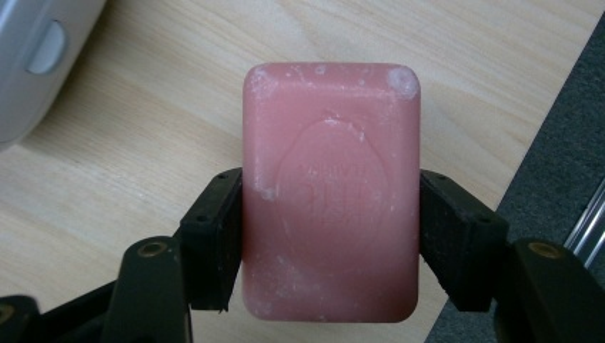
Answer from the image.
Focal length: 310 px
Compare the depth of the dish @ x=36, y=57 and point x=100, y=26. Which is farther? point x=100, y=26
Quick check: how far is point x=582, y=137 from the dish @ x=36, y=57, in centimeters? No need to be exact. 105 cm
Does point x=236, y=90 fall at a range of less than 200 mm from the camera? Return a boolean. true
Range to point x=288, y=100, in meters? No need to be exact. 0.08 m
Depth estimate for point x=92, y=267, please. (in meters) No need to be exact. 0.16 m
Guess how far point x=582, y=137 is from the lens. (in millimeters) 778 mm
